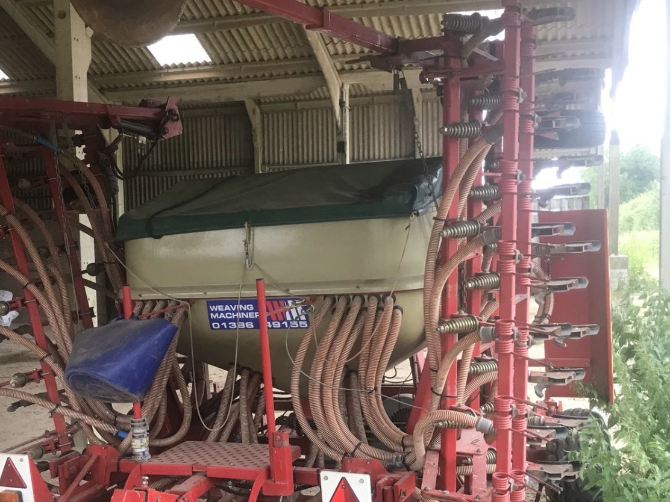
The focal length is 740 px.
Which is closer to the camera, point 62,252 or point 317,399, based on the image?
point 317,399

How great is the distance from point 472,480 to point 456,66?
1.91 m

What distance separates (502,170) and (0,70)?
12186 mm

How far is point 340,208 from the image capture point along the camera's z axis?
3625 mm

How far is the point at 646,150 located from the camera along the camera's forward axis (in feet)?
118

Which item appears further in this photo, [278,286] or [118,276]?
[118,276]

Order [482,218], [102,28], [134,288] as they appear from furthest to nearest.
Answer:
1. [134,288]
2. [482,218]
3. [102,28]

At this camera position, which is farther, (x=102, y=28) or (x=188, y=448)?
(x=188, y=448)

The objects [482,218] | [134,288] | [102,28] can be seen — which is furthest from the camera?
[134,288]

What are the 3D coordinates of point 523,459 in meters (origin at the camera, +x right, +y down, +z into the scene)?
(0.78, 0.88, 3.16)

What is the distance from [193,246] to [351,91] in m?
10.6

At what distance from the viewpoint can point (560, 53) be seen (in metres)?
11.5

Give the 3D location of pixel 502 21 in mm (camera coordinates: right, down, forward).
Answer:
(652, -901, 3101)

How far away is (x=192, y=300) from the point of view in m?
3.95

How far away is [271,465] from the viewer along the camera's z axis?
10.7 feet

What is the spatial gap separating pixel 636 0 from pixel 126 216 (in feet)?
25.0

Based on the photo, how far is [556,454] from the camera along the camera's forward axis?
4.54 metres

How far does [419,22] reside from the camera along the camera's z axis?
11.0 metres

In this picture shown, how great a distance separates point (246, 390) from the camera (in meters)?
4.03

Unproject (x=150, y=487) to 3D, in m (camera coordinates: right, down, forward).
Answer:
(-0.88, 1.13, 3.43)

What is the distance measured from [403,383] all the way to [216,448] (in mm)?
1766

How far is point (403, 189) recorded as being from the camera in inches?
143

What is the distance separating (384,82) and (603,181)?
610 cm
